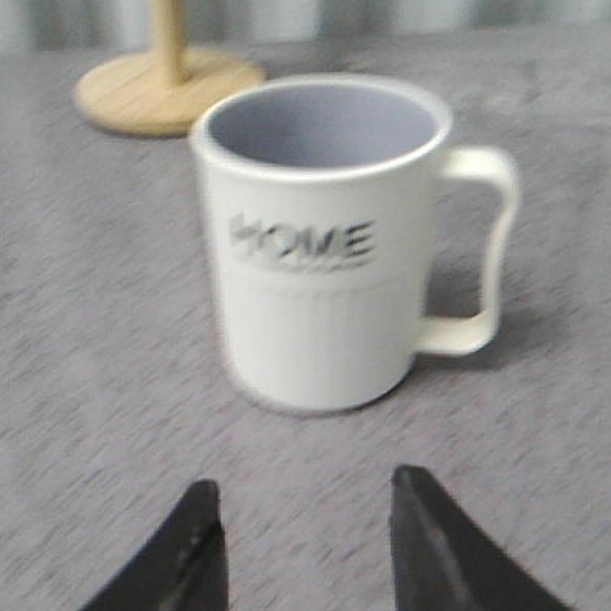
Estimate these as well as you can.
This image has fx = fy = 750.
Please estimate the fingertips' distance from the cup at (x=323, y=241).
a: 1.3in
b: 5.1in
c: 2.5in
b
